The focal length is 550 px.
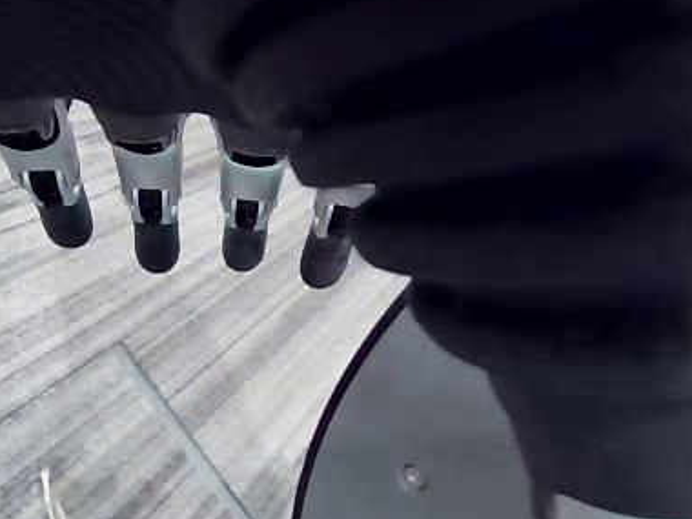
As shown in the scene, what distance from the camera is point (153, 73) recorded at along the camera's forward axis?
7.9 centimetres

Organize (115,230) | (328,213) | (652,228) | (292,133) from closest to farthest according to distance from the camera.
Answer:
(652,228) → (292,133) → (328,213) → (115,230)

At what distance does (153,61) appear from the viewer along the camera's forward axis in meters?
0.077

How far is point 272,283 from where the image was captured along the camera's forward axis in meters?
0.632

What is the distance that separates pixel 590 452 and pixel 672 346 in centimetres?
2.3

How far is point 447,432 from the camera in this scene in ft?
0.564

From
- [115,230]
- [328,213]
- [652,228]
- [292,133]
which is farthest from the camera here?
[115,230]

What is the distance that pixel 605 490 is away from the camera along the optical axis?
8.2 centimetres

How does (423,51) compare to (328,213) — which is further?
(328,213)

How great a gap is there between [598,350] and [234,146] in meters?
0.106

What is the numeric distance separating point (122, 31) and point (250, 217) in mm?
102

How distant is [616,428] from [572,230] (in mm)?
29

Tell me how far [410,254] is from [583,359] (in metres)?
0.023

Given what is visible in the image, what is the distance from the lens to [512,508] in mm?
164

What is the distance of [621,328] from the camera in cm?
6.3

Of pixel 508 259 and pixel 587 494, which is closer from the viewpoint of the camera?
pixel 508 259

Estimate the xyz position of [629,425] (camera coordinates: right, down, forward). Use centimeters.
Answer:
(3.4, 2.1, 7.1)

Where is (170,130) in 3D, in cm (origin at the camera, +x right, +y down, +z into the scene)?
(-4.1, -3.0, 12.9)

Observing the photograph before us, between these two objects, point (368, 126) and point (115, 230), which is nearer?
point (368, 126)

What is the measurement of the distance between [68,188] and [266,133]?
5.7cm

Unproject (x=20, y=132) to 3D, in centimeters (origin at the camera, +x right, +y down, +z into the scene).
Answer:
(-6.7, -2.6, 11.1)

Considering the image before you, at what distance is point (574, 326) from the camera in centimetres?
6.5

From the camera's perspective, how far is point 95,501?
39.2cm
